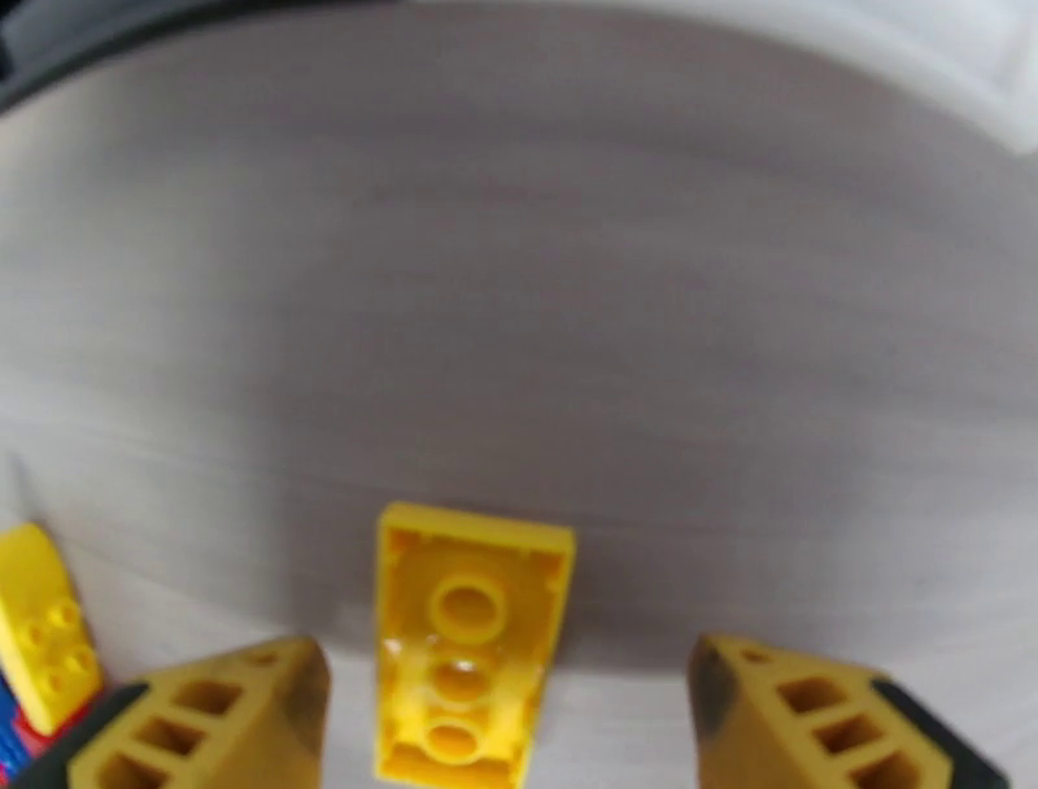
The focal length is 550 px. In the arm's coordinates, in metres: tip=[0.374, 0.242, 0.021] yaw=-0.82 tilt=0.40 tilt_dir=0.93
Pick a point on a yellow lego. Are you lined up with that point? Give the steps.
Yellow lego: at (474, 587)
Spot straight below the gripper: (525, 667)
Error right in the picture ≈ -0.008 m
Error up in the picture ≈ 0.017 m
Picture right, in the arm's axes = (cos(yaw), sin(yaw)) = (cos(-0.82), sin(-0.82)) = (0.682, -0.731)
Picture up, in the arm's axes = (-sin(yaw), cos(yaw)) = (0.731, 0.682)
Move = error right * picture right + error up * picture up = -0.008 * (0.682, -0.731) + 0.017 * (0.731, 0.682) = (0.007, 0.017) m
Target = tip + move = (0.374, 0.242) + (0.007, 0.017) = (0.381, 0.259) m
Length of the move = sqrt(0.007^2 + 0.017^2) = 0.018 m
Lined up (within 0.02 m)? 0.018 < 0.02, so yes
